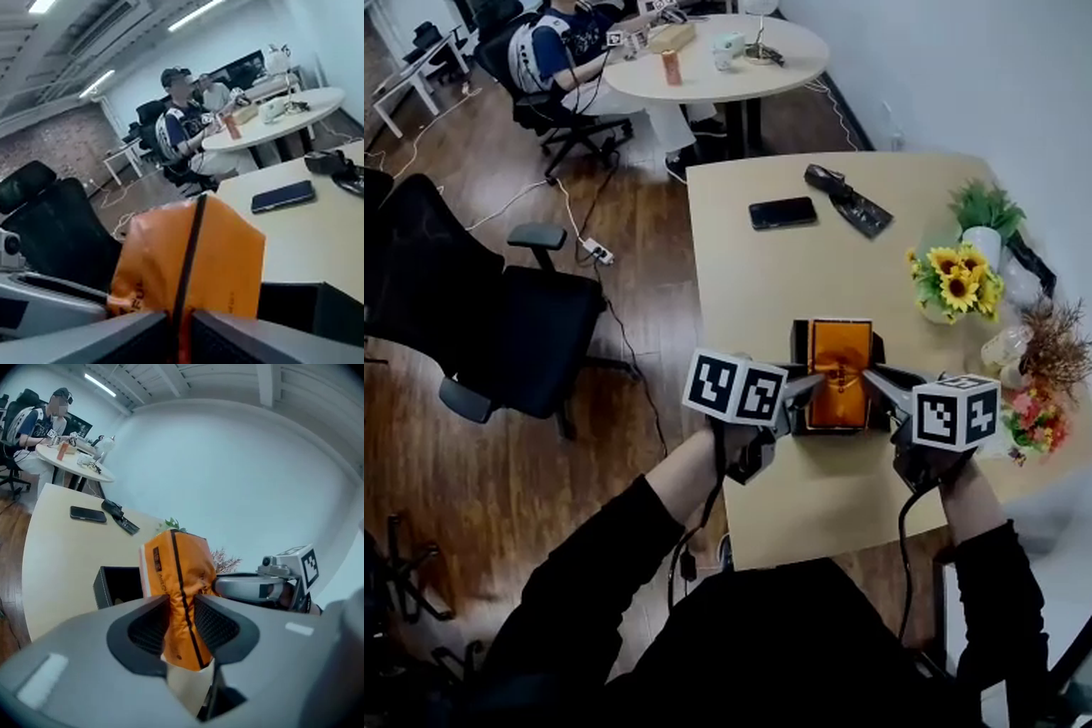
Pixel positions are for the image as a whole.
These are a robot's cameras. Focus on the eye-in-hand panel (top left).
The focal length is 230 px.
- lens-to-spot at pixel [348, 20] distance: 152 centimeters.
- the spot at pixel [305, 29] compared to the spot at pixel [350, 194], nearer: The spot at pixel [350, 194].
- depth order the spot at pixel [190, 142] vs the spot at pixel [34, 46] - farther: The spot at pixel [34, 46].
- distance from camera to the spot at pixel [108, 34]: 340 centimeters.
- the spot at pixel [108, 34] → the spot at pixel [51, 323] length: 429 centimeters.
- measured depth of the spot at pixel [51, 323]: 11 centimeters.
